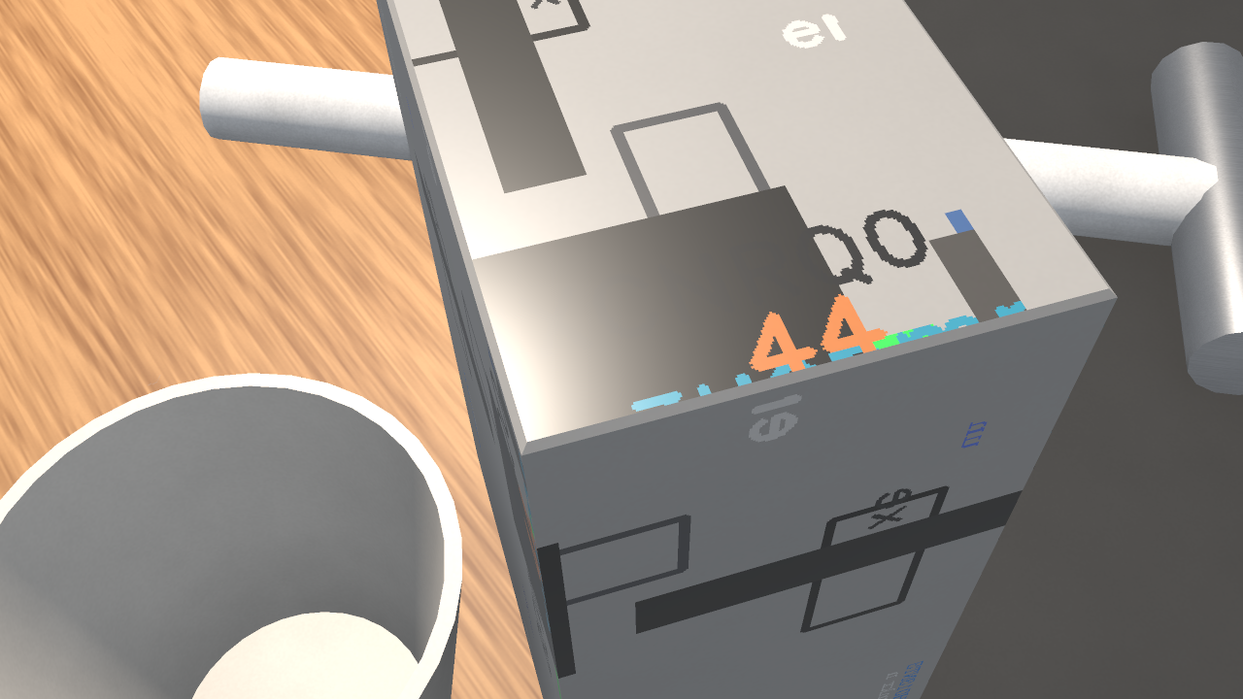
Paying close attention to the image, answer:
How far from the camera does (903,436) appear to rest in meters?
0.131

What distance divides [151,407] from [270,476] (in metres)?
0.030

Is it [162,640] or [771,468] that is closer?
[771,468]

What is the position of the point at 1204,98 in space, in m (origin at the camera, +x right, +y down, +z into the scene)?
(0.167, -0.072, 0.341)

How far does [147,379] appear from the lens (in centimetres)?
32.1

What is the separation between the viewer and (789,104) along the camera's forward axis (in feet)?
0.452

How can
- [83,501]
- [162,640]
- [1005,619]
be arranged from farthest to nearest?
[1005,619]
[162,640]
[83,501]

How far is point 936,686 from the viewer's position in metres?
0.266

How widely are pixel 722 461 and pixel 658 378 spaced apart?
1.4cm

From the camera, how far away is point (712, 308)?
120mm

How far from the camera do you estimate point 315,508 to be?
0.816ft

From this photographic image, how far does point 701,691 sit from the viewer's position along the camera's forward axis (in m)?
0.175

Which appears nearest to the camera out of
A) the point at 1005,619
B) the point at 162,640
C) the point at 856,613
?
the point at 856,613

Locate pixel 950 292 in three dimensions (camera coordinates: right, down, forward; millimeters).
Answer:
(33, -6, 121)

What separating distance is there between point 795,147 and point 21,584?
164mm

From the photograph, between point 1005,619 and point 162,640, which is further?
point 1005,619

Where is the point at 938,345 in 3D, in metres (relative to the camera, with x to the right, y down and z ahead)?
(0.031, 0.000, 0.118)

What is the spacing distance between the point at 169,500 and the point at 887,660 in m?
0.142

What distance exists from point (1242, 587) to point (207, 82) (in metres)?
0.311

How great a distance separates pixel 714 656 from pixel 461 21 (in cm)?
9.1

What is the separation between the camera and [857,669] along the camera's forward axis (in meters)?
0.188

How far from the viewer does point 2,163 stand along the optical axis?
0.372 m
